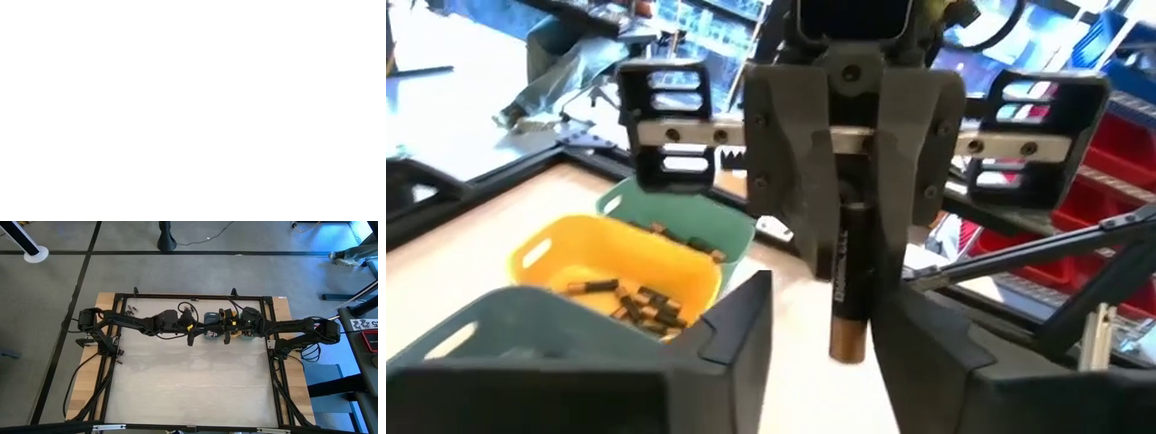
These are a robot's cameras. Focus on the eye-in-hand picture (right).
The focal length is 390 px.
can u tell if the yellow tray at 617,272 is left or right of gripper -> Hmm, left.
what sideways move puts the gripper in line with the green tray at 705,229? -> It comes to 93 millimetres left.
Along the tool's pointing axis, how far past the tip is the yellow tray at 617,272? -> Approximately 243 millimetres.
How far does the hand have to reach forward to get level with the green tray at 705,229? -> I'd say 333 millimetres.
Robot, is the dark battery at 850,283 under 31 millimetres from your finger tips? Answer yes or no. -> Yes.
